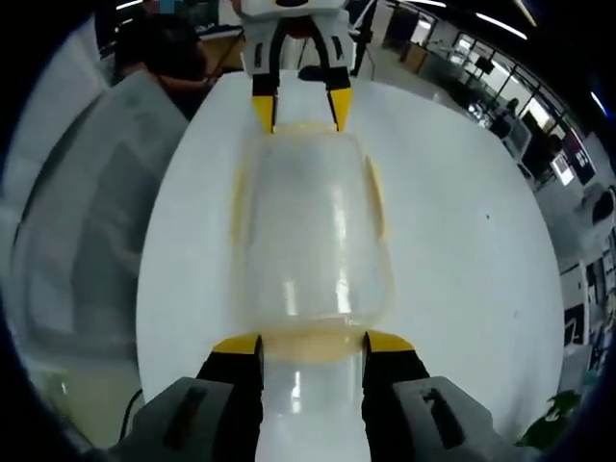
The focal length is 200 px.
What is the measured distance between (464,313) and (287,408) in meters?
0.262

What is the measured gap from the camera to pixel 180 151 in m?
0.268

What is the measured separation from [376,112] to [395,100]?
0.466 ft

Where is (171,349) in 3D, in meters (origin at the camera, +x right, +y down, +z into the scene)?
(-0.151, 0.123, 0.157)

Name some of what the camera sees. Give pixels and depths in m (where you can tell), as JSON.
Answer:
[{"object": "chair", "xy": [87, 221]}, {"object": "container", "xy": [308, 241]}, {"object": "end latch", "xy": [313, 346], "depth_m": 0.118}]

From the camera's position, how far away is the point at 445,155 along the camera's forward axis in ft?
1.195

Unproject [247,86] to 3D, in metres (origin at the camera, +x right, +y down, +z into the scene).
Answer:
(-0.153, -0.367, 0.380)

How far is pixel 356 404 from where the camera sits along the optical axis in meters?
0.160

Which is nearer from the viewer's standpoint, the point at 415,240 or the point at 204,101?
the point at 415,240

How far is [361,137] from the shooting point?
0.331 metres

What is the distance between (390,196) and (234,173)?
22.4 centimetres

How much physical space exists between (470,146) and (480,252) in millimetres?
387

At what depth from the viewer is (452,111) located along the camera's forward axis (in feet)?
1.776

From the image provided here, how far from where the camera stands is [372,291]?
205mm

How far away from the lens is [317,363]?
0.584 ft

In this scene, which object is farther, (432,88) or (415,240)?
(432,88)

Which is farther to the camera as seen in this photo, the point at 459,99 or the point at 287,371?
the point at 459,99

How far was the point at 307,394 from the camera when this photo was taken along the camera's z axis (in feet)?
0.531
